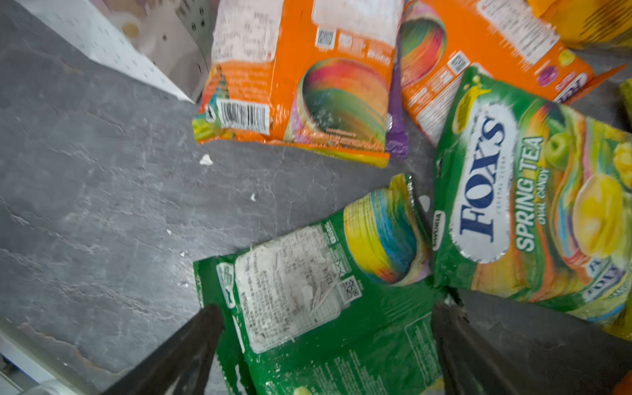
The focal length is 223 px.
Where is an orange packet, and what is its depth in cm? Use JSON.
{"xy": [300, 78], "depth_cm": 13.7}
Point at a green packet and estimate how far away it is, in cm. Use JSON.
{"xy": [308, 297], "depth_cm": 13.8}
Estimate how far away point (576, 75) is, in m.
0.170
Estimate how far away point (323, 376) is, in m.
0.132
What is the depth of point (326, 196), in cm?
17.9
